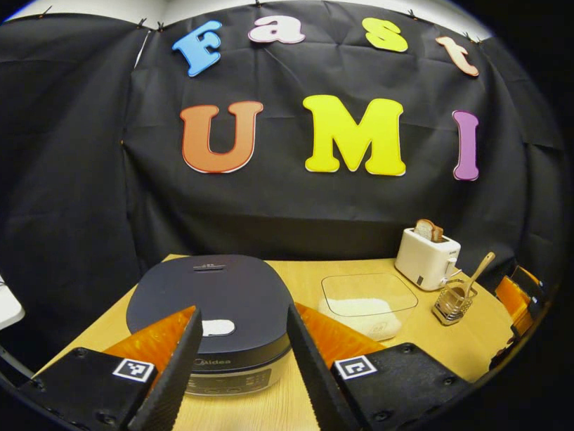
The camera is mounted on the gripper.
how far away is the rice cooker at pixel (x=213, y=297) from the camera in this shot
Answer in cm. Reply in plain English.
Close to 24.3 cm.

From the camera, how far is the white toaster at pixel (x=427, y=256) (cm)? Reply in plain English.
Looks like 54.2 cm.

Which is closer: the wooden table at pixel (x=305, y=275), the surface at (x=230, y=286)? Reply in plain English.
The surface at (x=230, y=286), I think.

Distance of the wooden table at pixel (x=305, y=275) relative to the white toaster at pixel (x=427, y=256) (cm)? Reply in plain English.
Somewhere around 38.2 cm.

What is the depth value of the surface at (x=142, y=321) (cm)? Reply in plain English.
It's roughly 17.1 cm from the lens.

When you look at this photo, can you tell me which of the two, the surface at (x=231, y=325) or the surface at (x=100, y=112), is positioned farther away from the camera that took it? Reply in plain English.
Farther: the surface at (x=100, y=112)

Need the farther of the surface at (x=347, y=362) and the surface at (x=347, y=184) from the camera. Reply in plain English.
The farther one is the surface at (x=347, y=184).

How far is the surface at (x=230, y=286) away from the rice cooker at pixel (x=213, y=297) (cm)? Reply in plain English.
About 3.2 cm apart.

